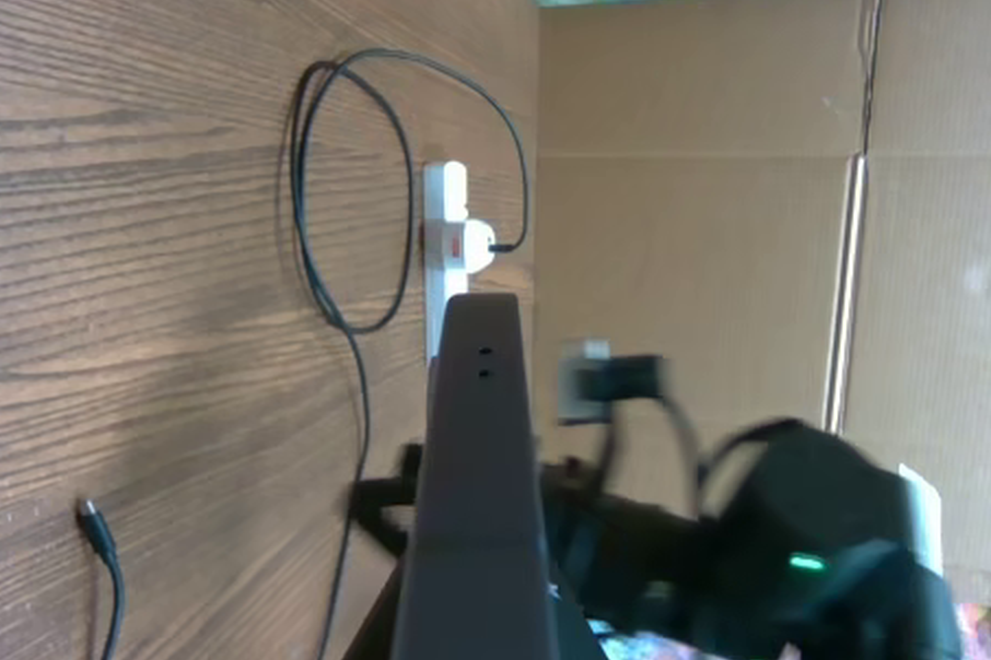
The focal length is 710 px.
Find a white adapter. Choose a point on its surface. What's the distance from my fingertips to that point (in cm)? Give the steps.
Where the fingertips would meet: at (482, 585), depth ≈ 9.5 cm
White adapter: at (460, 237), depth ≈ 67.7 cm
Forward = object depth - fingertip depth = 67.7 - 9.5 = 58.2 cm
Right of the fingertips ≈ -2.7 cm
Down from the fingertips ≈ -12.5 cm
Total distance = sqrt(forward^2 + right^2 + down^2) = sqrt(58.2^2 + (-2.7)^2 + (-12.5)^2) = 59.6 cm
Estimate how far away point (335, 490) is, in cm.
57.5
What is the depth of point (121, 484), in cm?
36.6
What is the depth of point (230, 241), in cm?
43.4
